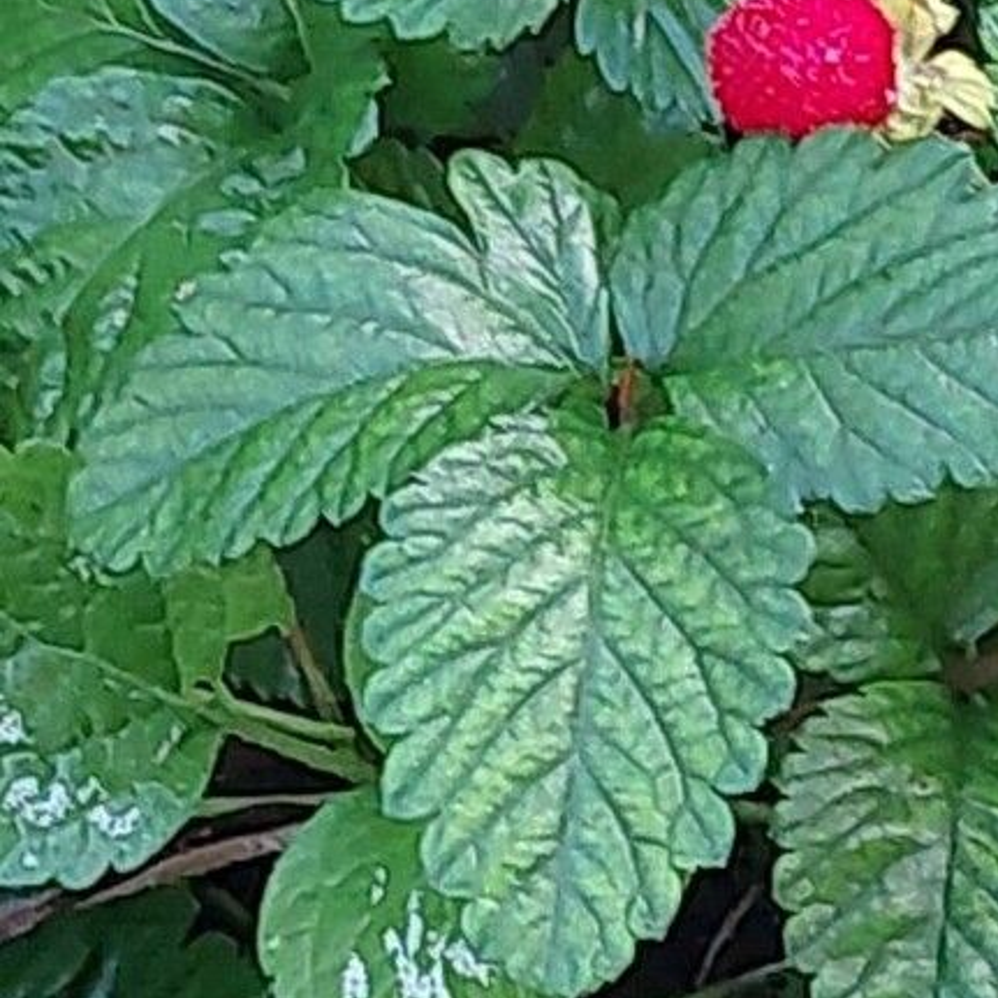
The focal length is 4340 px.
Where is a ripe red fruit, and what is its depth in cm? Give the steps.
Pixel: (804, 59)
Edges: (709, 63), (894, 52)
Size in pixels = √((894 − 709)² + (63 − 52)²) = 185 px
Actual size ≈ 1.3 cm
Depth = focal length × actual size ÷ size in pixels = 4340 × 1.3 ÷ 185 = 30.5 cm
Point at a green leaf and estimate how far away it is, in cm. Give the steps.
Pixel: (577, 677)
Edges: (536, 987), (600, 422)
Size in pixels = √((600 − 536)² + (987 − 422)²) = 569 px
Actual size ≈ 3.5 cm
Depth = focal length × actual size ÷ size in pixels = 4340 × 3.5 ÷ 569 = 26.7 cm
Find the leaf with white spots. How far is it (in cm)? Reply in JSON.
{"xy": [380, 945], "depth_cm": 28.7}
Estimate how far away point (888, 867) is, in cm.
29.2
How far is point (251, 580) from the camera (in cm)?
30.6
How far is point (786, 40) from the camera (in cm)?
29.4
